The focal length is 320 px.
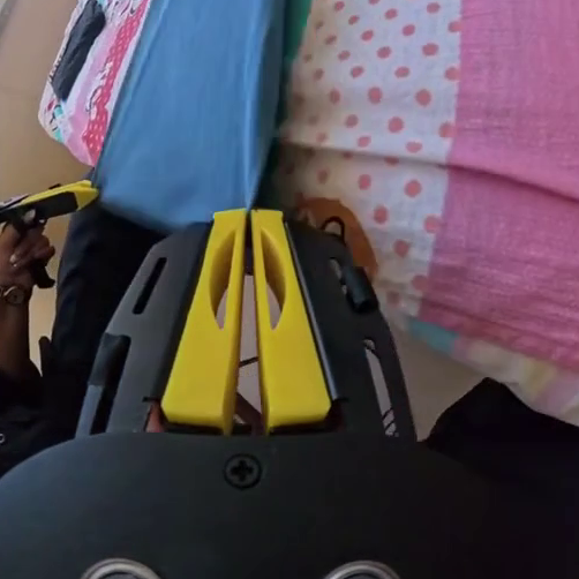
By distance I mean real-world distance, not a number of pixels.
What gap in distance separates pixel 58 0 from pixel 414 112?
5.280ft

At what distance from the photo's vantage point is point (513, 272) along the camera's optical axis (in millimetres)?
128

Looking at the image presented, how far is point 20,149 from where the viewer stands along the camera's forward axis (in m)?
1.00

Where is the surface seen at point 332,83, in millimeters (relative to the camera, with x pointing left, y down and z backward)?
(-29, -120, -166)

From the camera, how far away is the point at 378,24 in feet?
0.48

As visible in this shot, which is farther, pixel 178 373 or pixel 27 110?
pixel 27 110

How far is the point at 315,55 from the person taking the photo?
0.566 feet

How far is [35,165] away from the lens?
1.08m

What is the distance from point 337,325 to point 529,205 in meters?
0.11

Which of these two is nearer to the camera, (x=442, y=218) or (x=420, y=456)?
(x=420, y=456)

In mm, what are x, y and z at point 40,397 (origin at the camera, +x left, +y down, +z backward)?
(330, 167, -355)

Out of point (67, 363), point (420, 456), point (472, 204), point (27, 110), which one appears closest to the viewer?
point (420, 456)

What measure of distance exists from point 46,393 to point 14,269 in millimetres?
182

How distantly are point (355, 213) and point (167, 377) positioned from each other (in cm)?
13.5

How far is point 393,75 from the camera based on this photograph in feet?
0.47

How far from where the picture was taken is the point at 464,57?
121mm

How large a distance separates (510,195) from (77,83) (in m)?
0.75

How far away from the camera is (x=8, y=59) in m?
0.76

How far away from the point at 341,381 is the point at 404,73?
157 mm

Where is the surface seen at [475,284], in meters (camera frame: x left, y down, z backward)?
(-0.088, 0.001, -0.141)

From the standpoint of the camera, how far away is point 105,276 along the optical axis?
41.3 cm

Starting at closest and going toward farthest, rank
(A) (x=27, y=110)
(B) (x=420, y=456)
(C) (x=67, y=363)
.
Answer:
(B) (x=420, y=456)
(C) (x=67, y=363)
(A) (x=27, y=110)

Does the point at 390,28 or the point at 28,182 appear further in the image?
the point at 28,182
